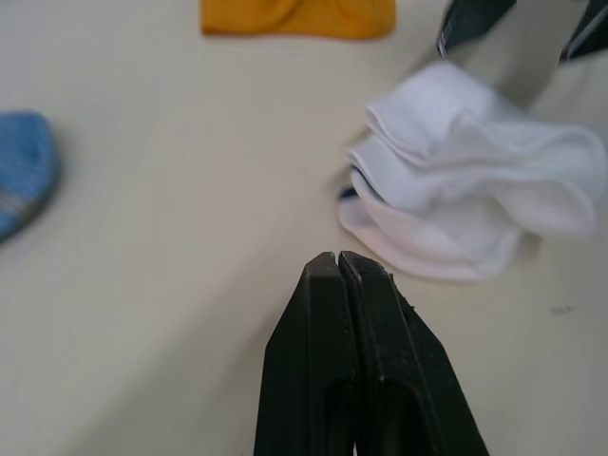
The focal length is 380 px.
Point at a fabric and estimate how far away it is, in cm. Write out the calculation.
Position in the image: (328, 18)
Edges: (201, 19), (394, 19)
Size in the image = 394 - 201 = 193 px
Physical size ~ 12.6 cm
Distance = focal length * physical size / size in the image = 380 * 12.6 / 193 = 24.8 cm
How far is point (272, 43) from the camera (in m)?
0.234
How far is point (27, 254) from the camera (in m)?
0.149
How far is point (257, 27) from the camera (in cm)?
23.3
